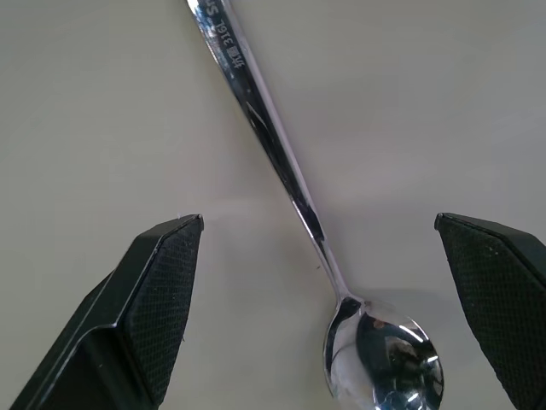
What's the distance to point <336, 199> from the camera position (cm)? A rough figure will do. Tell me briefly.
Roughly 13cm from the viewpoint.
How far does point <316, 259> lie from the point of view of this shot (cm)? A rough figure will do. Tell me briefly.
13cm, roughly.
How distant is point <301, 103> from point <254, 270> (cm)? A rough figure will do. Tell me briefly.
6cm or so.
